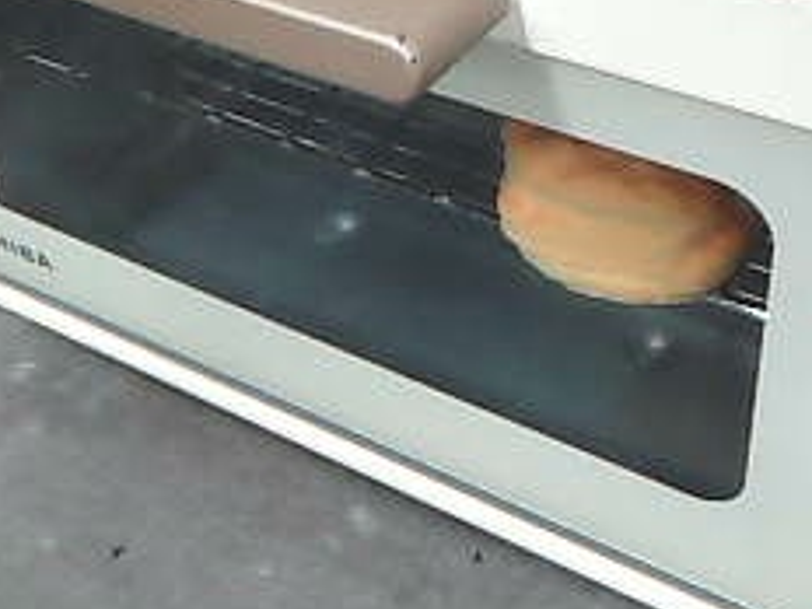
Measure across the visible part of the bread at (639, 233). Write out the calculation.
Real span ~ 4.9 cm
Endpoints: (499, 189), (736, 264)
Apparent span = sqrt((736 - 499)**2 + (264 - 189)**2) = 249 px
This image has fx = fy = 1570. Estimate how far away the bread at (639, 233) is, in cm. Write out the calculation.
Distance from the camera = focal length * real span / apparent span = 1570 * 4.9 / 249 = 30.9 cm
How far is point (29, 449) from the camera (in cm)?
47.4
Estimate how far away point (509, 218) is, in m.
0.310
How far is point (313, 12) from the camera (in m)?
0.254
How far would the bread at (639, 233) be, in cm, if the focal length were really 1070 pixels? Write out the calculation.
Distance from the camera = focal length * real span / apparent span = 1070 * 4.9 / 249 = 21.1 cm
